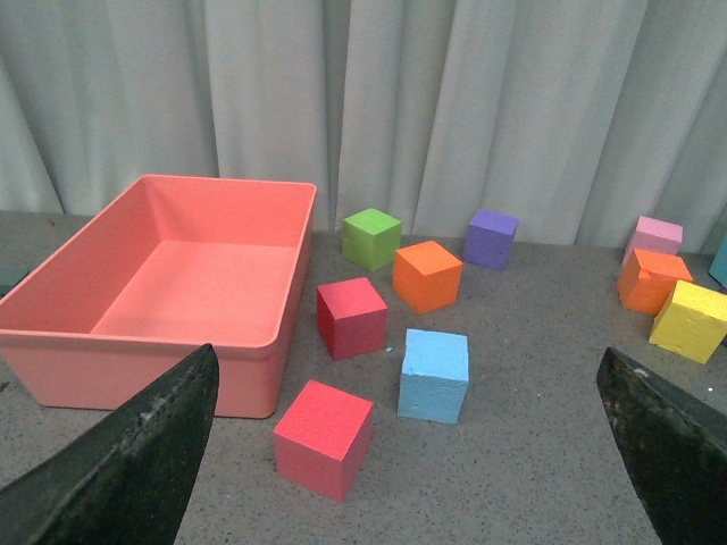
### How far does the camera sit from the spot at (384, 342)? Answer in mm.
509mm.

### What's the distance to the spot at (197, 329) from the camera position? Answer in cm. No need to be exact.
53cm.

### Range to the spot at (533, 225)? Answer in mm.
732mm.

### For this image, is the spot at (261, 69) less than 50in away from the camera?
Yep.

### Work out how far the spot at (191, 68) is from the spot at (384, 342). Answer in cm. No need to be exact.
48cm.

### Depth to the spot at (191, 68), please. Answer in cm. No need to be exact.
64cm.

